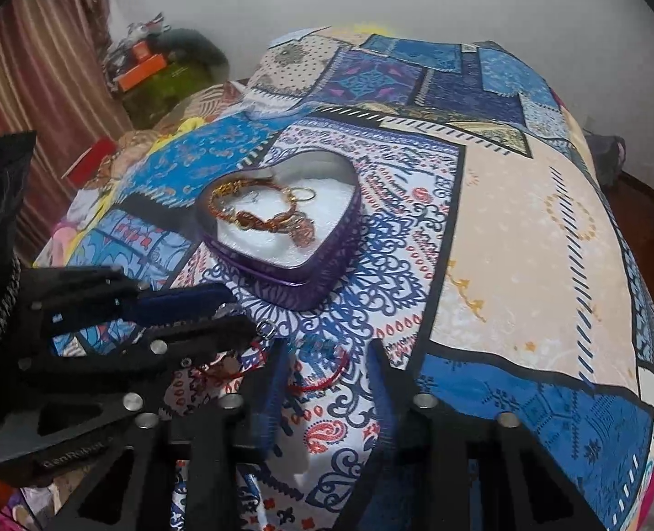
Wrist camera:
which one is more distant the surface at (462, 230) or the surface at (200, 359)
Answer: It would be the surface at (462, 230).
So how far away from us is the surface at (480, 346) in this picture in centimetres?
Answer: The surface at (480, 346) sits about 12 centimeters away.
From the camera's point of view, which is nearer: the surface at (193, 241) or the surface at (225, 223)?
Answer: Going with the surface at (225, 223).
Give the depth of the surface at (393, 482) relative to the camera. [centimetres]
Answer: The camera is 8 centimeters from the surface at (393, 482).
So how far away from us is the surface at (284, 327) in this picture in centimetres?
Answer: Somewhere near 14 centimeters.
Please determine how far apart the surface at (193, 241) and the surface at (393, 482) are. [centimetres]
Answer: approx 20 centimeters
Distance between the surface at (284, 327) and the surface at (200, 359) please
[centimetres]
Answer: I'd say 5 centimeters.
